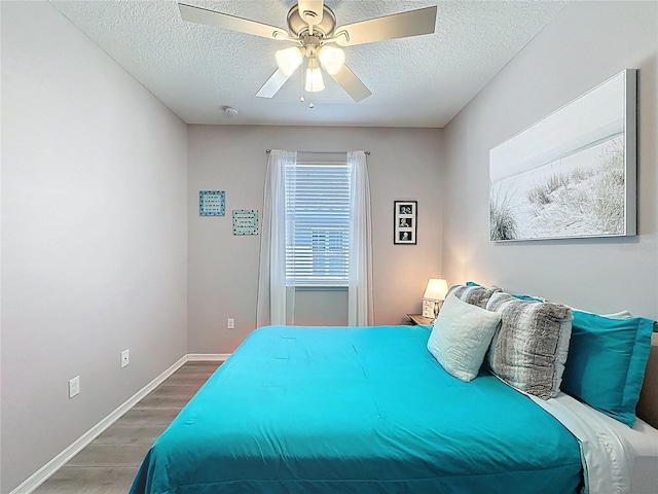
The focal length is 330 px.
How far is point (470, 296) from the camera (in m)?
2.21
